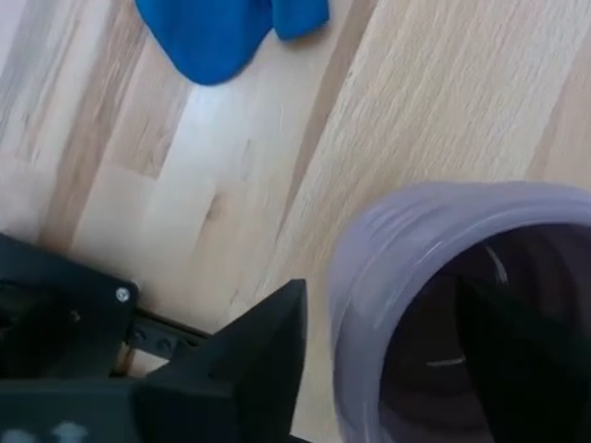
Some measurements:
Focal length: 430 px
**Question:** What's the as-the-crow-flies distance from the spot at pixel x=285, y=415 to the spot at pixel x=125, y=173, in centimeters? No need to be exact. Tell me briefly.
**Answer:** Straight line: 29 centimeters.

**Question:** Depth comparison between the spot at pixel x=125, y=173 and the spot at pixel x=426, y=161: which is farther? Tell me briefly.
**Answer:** Farther: the spot at pixel x=125, y=173

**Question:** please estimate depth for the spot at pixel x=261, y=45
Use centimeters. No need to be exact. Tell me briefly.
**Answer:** Roughly 33 centimeters from the viewpoint.

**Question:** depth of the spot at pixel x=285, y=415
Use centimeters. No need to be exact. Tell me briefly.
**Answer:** Maybe 8 centimeters.

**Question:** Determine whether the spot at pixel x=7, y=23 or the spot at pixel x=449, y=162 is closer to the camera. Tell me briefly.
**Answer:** Closer: the spot at pixel x=449, y=162

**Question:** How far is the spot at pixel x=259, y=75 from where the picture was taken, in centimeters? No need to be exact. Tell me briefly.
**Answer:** The spot at pixel x=259, y=75 sits about 33 centimeters away.

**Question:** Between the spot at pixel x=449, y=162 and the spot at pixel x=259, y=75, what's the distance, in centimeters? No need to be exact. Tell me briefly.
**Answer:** Straight line: 19 centimeters.

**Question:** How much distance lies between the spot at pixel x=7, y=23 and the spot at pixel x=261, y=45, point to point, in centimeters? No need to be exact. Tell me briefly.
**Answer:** I'd say 18 centimeters.

